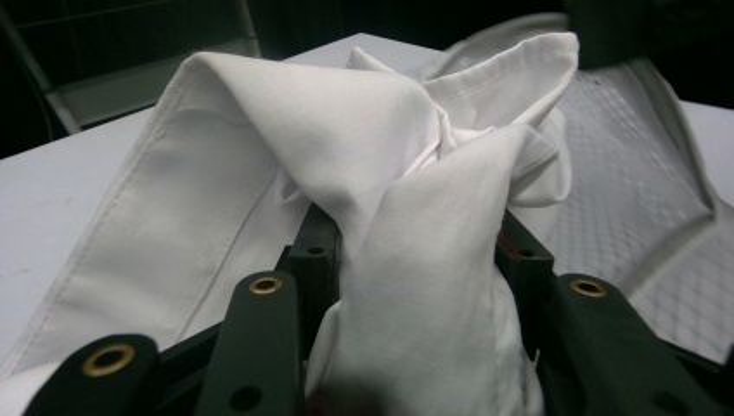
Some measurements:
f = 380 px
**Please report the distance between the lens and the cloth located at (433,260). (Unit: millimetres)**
69 millimetres

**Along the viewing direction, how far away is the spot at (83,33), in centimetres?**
125.4 centimetres

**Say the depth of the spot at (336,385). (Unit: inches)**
2.7 inches

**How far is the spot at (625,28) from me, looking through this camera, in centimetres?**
10.9 centimetres

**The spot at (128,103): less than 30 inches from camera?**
no

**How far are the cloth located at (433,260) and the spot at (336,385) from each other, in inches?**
1.1 inches

